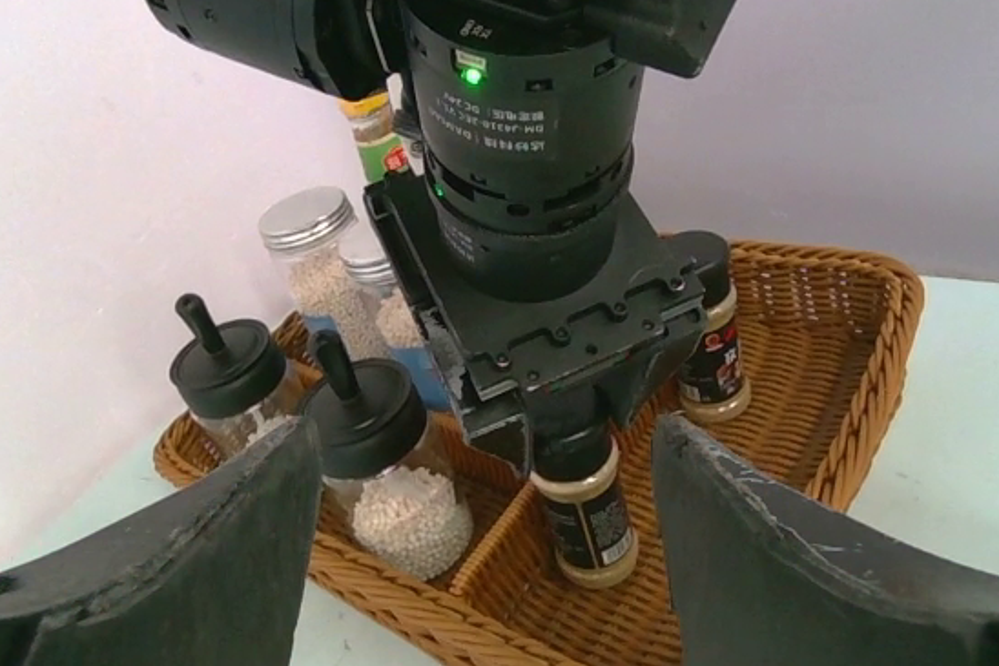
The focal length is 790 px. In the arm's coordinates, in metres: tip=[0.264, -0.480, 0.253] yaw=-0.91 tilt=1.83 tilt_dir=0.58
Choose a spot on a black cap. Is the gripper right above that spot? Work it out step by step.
Black cap: pixel (363, 405)
Spot straight below the gripper: below the picture
Error right in the picture ≈ -0.098 m
Error up in the picture ≈ 0.176 m
Picture right, in the arm's axes = (cos(yaw), sin(yaw)) = (cos(-0.91), sin(-0.91)) = (0.614, -0.790)
Picture up, in the arm's axes = (-sin(yaw), cos(yaw)) = (0.790, 0.614)
Move = error right × picture right + error up × picture up = -0.098 × (0.614, -0.790) + 0.176 × (0.790, 0.614) = (0.079, 0.185) m
Goal = tip + move = (0.264, -0.480) + (0.079, 0.185) = (0.343, -0.295) m
Length of the move = √(0.079² + 0.185²) = 0.201 m
Lined up (within 0.02 m)? 0.201 ≥ 0.02, so no
